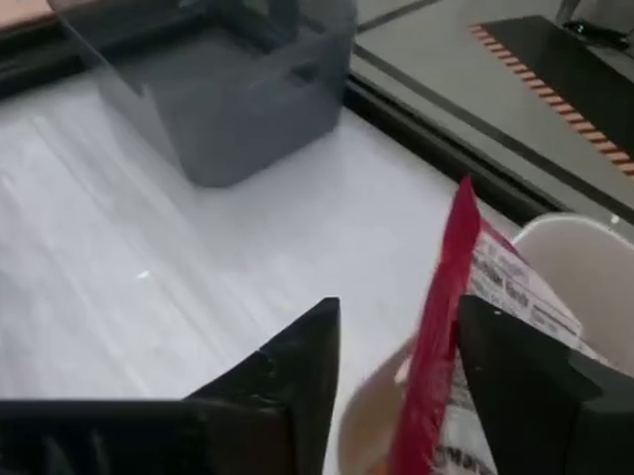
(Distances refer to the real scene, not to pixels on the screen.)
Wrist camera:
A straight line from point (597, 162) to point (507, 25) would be 1.02 m long.
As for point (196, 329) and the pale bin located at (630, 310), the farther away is point (196, 329).
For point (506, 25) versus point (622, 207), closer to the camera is point (622, 207).
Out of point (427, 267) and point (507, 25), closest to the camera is point (427, 267).
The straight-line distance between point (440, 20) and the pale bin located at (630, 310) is 2.32 m.
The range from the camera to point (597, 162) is 1.50 m.
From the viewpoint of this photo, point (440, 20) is 2.13 m away.
